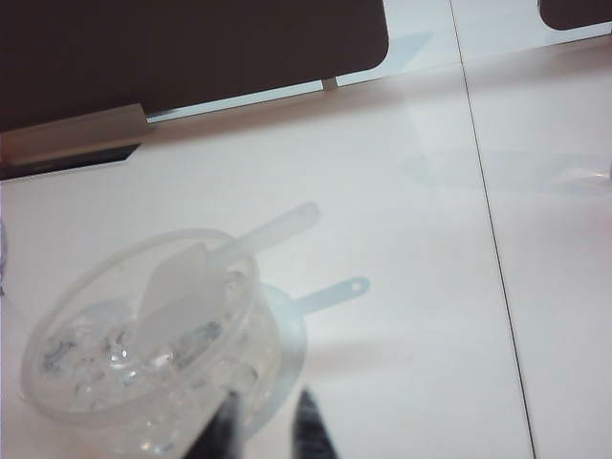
Prompt: Distance of the surface at (x=470, y=114) relative to the surface at (x=214, y=307), in centimetres?
Response: 38.3

Prompt: How far is it from the surface at (x=412, y=62) over to the surface at (x=352, y=30), in centimetres?
Response: 12.2

Prompt: How much extra depth does the surface at (x=352, y=30) have over the surface at (x=135, y=426), in centimetres?
Response: 36.1

Prompt: How far back from the lens is the surface at (x=214, y=307), in centimetres?
Response: 29.2

